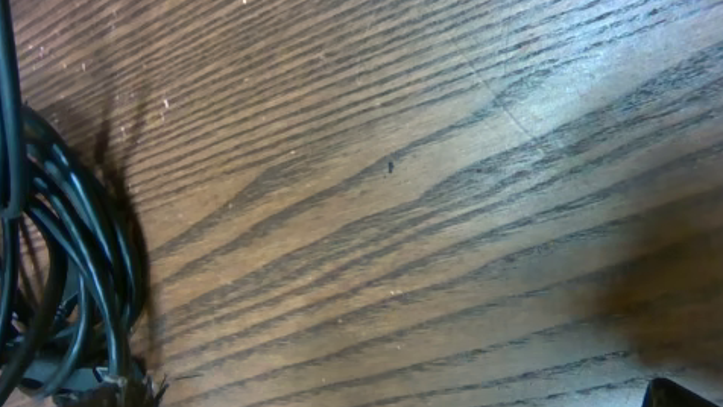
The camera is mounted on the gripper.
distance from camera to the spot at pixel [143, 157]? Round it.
about 0.17 m
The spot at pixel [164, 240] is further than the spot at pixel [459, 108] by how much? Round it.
about 0.05 m
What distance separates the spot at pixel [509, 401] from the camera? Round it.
about 0.12 m
